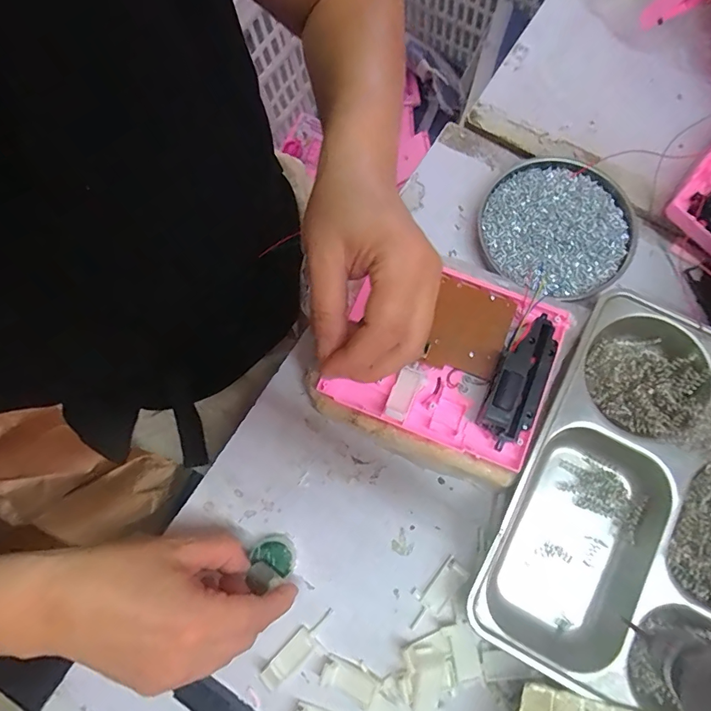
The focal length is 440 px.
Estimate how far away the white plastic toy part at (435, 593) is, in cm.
33.1
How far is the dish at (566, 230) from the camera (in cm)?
38.7
